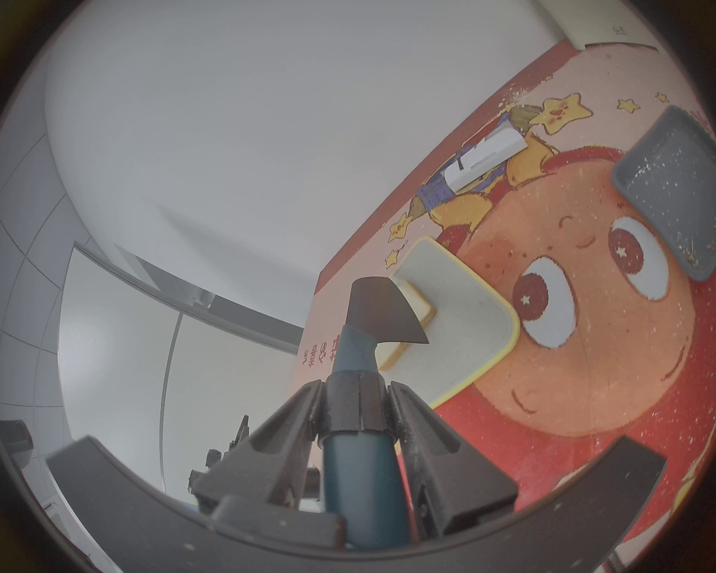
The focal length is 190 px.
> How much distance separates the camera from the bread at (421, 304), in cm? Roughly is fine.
21 centimetres, roughly.
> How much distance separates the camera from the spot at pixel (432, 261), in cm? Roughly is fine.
23 centimetres, roughly.
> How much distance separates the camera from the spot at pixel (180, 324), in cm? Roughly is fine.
48 centimetres, roughly.
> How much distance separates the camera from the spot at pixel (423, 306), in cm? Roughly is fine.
20 centimetres, roughly.
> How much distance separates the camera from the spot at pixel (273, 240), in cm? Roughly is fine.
69 centimetres, roughly.
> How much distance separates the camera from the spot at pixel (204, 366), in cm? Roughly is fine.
51 centimetres, roughly.
